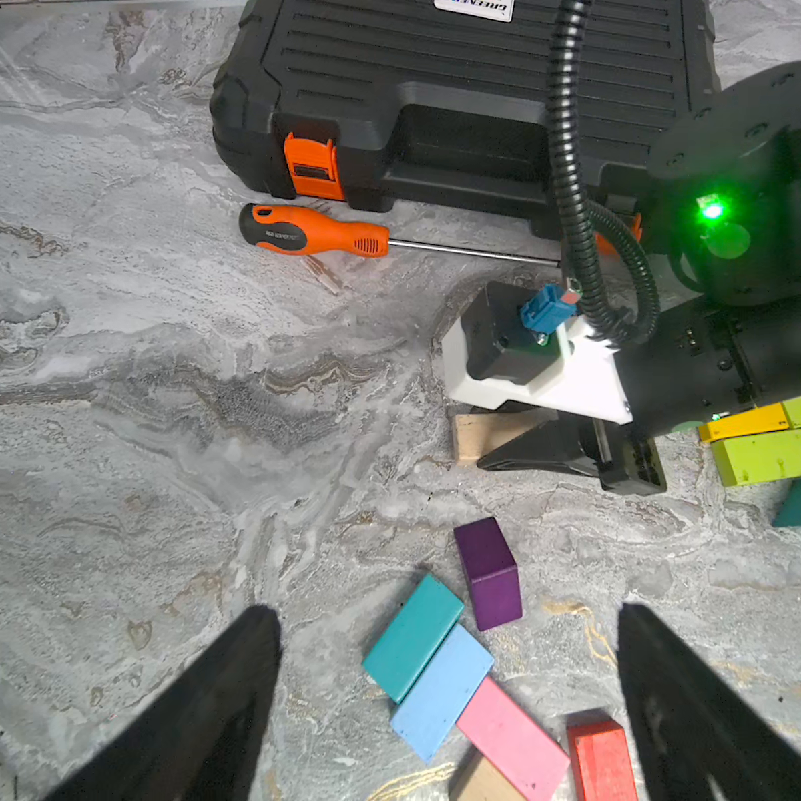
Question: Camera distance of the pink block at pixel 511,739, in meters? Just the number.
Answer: 0.249

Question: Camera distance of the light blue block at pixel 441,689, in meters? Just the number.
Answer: 0.255

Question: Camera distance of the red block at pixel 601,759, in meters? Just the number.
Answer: 0.249

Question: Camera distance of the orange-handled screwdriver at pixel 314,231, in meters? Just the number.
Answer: 0.330

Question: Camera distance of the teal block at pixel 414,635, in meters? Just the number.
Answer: 0.261

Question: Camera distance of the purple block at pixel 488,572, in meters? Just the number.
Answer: 0.264

